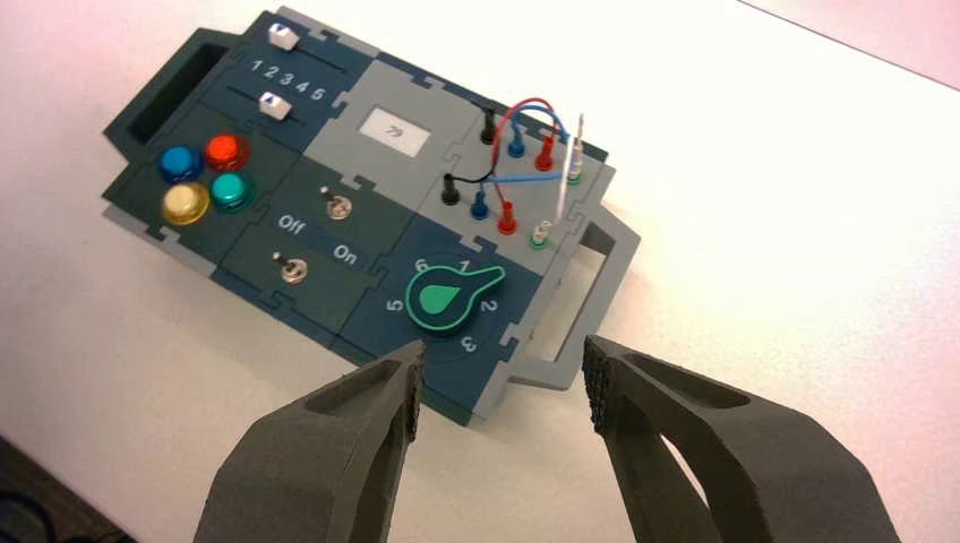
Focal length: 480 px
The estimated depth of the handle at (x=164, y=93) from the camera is 382mm.
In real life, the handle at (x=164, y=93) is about 125mm long.
